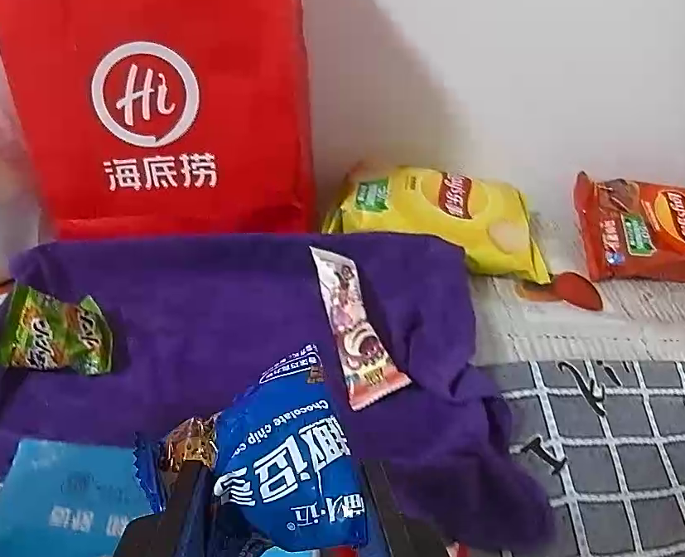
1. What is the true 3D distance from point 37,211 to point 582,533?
19.4 inches.
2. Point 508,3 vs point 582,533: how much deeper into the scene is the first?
6.8 inches.
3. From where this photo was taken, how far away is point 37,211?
16.1 inches.
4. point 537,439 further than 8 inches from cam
Yes.
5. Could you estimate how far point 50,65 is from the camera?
12.4 inches.
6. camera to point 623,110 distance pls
17.9 inches.
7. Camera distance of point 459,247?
14.9 inches.
